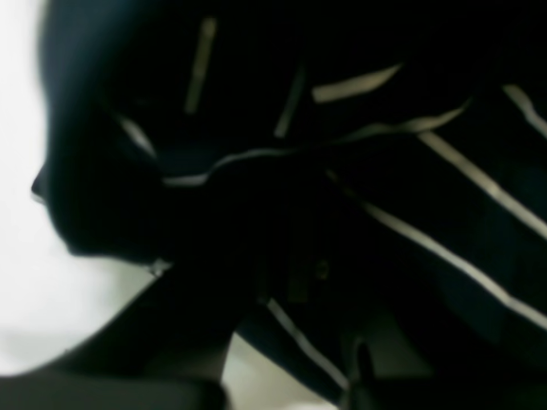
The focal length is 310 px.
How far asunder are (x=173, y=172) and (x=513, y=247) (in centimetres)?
12.6

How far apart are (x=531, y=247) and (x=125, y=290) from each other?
15.4cm

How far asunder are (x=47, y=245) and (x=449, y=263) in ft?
0.516

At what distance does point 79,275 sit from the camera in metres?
0.128

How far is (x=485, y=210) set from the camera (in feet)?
0.348

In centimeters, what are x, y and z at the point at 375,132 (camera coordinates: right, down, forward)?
(3.5, -2.5, 10.5)

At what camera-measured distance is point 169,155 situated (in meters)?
0.112

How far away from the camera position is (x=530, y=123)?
0.339 feet

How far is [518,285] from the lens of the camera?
0.355 ft

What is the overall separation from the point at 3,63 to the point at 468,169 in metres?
0.183

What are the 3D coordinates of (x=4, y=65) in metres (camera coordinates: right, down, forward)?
(-0.106, -0.055, 0.127)

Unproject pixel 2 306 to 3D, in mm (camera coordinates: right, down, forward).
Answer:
(-116, 44, 138)

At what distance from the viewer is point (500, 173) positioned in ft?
0.346

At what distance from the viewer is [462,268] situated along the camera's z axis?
108mm

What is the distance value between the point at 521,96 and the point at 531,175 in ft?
0.092

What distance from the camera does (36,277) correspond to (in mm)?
133

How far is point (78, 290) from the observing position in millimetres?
129

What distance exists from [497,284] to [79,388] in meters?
0.127
